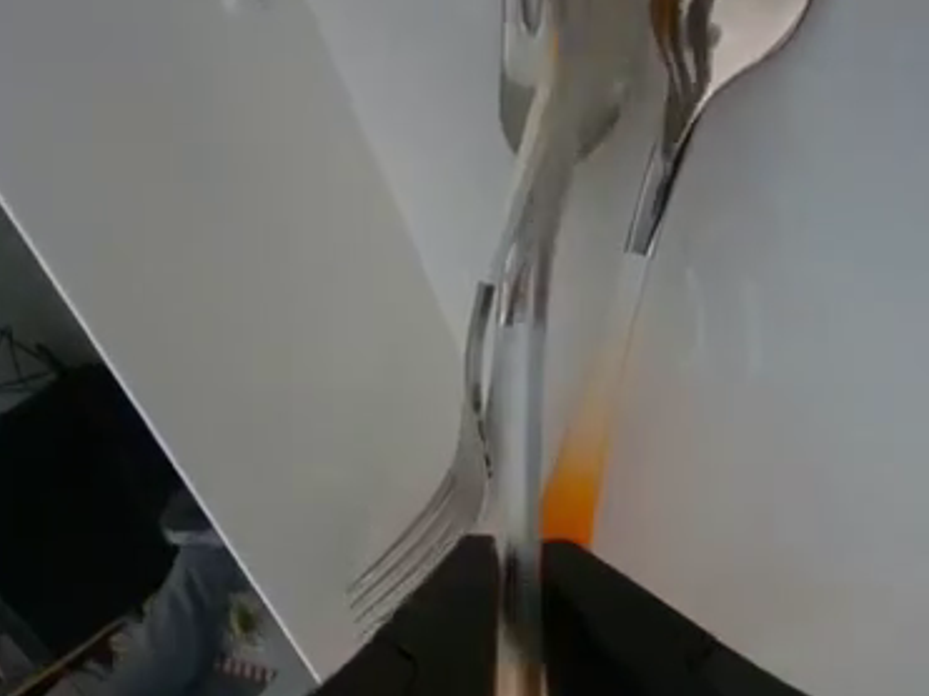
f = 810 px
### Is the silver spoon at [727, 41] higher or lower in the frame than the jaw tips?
higher

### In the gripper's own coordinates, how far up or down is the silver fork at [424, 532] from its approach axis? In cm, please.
2.9 down

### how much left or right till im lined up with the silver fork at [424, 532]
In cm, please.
1.8 to the left

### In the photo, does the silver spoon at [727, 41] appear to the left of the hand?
no

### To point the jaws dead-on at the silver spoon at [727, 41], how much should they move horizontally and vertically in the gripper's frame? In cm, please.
3.4 to the right, 7.2 up

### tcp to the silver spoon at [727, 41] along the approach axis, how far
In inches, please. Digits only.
1.9

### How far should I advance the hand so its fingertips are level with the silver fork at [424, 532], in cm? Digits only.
7.4

